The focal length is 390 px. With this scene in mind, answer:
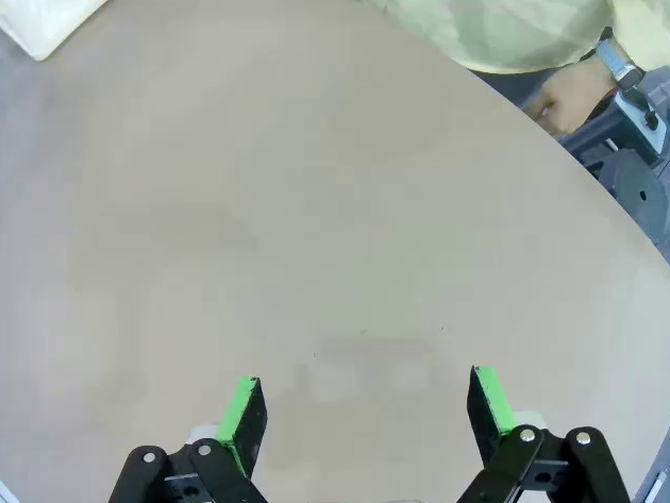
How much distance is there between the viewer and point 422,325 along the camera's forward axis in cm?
26.1

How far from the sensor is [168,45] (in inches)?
11.36

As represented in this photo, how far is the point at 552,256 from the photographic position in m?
0.280

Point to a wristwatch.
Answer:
[619, 69]

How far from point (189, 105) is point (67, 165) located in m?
0.116

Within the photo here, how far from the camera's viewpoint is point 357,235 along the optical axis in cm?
26.9

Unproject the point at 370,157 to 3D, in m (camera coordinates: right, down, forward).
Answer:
(0.026, -0.070, 0.281)

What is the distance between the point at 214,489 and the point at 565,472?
0.283ft

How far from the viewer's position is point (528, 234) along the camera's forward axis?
11.07 inches

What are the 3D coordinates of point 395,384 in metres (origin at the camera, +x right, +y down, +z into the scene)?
(0.041, 0.091, 0.252)

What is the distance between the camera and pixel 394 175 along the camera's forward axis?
0.919ft

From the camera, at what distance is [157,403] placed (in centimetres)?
23.6

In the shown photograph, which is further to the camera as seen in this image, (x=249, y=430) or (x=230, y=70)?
(x=230, y=70)

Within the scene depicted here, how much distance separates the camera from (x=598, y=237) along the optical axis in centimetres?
28.7

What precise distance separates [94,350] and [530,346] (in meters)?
0.328

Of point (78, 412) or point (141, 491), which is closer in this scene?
point (141, 491)

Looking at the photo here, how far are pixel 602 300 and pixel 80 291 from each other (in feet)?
1.392

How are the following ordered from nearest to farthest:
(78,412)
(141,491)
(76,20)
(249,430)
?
(141,491)
(249,430)
(78,412)
(76,20)
